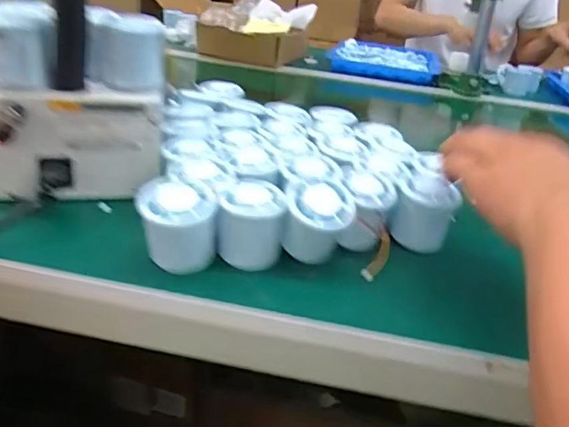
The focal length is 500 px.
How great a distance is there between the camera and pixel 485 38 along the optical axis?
111.2 centimetres

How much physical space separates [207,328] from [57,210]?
208mm

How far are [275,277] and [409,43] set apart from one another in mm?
1307

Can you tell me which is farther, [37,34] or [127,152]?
[127,152]

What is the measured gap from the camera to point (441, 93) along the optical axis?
111.5 centimetres

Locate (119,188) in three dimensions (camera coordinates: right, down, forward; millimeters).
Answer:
(-162, -25, 503)

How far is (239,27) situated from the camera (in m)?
1.123

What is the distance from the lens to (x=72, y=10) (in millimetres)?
438

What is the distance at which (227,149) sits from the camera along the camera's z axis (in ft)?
1.690

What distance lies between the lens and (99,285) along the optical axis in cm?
39.8

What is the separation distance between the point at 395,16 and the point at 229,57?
55.0cm

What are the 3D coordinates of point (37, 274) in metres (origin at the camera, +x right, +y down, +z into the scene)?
(-0.192, 0.047, 0.403)

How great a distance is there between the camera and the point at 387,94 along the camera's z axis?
110.8 cm

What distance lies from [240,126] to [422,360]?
1.044 feet

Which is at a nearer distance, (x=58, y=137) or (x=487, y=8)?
(x=58, y=137)

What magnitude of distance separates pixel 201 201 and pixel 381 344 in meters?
0.175

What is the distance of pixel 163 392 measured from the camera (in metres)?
1.069

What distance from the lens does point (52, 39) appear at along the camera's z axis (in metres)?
0.439

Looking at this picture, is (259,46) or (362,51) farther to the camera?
(362,51)

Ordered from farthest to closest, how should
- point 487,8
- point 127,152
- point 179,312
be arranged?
point 487,8 > point 127,152 > point 179,312

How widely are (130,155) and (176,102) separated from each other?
0.161 metres

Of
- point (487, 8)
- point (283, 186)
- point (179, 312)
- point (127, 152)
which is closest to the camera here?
point (179, 312)

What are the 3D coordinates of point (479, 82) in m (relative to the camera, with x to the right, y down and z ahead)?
(0.417, -0.281, 1.041)
